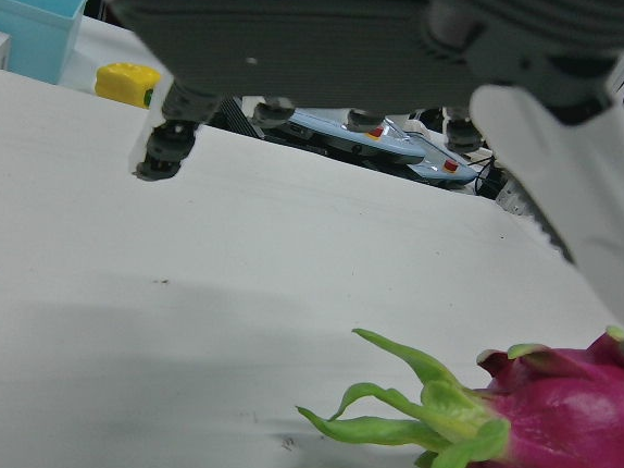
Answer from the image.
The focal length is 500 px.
- the dragon fruit located at column 576, row 428 distance from lens (centimeters): 24.7
- pixel column 521, row 435 depth value (centimeters): 25.2
- larger camera distance pixel column 74, row 329 or pixel column 540, row 155: pixel column 74, row 329
- pixel column 334, row 356 observed depth (centimeters): 35.3
- pixel column 611, row 395 z-depth (centimeters): 26.0
- real distance the dragon fruit located at column 576, row 428 to pixel column 611, row 395 (centimeters): 3.1
- measured depth of pixel column 110, row 422 (centimeters): 24.7
- camera-to-pixel column 541, row 423 distance (centimeters): 25.3
